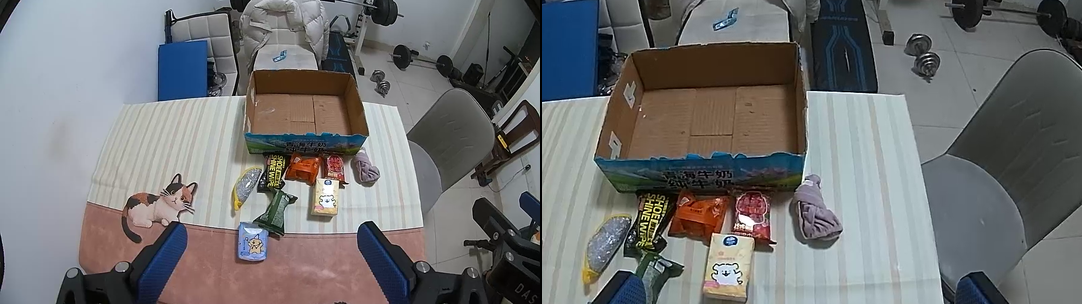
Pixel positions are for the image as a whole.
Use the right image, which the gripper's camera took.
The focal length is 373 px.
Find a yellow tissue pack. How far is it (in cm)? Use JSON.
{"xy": [729, 268], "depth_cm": 49.2}
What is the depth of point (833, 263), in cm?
54.8
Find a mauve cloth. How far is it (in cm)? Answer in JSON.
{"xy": [815, 219], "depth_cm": 54.3}
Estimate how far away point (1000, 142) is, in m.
0.899
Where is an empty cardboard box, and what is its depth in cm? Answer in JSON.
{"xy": [610, 127], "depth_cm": 56.0}
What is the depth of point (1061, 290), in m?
1.196
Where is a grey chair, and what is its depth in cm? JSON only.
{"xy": [1032, 144], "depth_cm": 82.1}
